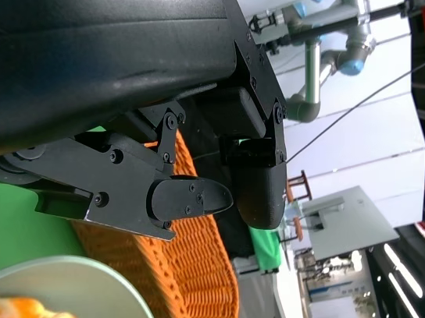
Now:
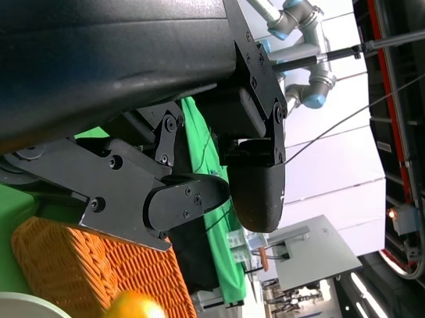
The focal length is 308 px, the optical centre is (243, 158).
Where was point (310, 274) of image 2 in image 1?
[343, 245]
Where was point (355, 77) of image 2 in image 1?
[397, 40]
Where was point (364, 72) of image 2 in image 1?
[407, 34]
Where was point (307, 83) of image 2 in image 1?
[344, 48]
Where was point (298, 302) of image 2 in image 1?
[330, 271]
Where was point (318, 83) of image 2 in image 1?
[356, 47]
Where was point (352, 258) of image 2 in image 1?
[388, 229]
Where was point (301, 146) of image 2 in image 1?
[337, 116]
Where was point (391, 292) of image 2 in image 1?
out of view
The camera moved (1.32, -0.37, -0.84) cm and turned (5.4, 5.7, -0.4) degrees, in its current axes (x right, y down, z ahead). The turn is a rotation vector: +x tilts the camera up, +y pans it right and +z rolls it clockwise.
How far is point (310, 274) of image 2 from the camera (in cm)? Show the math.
In image 1: (343, 245)
Lens distortion: small
Without the rotation = (343, 245) rotated by (-5.4, -5.7, 0.4) degrees = (312, 275)
Disparity in x = 312 − 310 = 2 px, too small to triangulate
Estimated depth ≈ 130.1 cm
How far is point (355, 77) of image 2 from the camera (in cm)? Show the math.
In image 1: (397, 40)
Lens distortion: small
Without the rotation = (397, 40) rotated by (-5.4, -5.7, 0.4) degrees = (357, 77)
Disparity in x = 357 − 355 = 2 px, too small to triangulate
Estimated depth ≈ 192.2 cm
